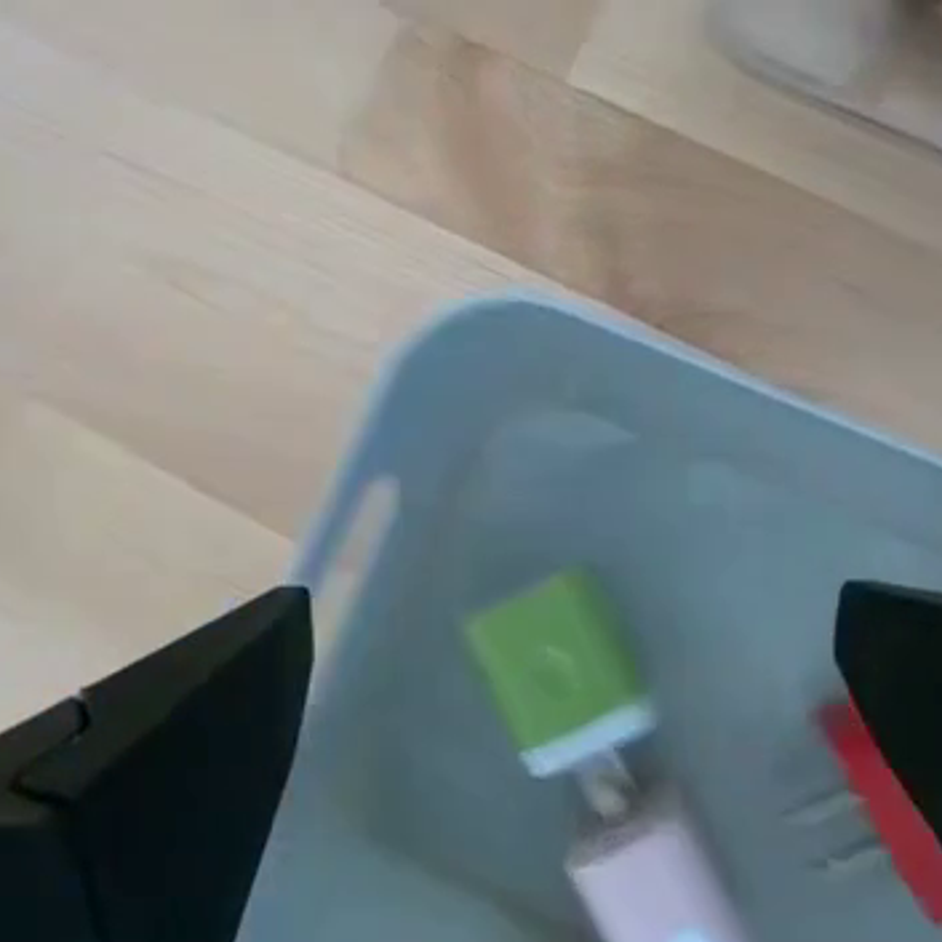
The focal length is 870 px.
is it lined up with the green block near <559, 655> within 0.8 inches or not no
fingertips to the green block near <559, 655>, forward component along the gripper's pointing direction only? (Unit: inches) ~2.7 inches
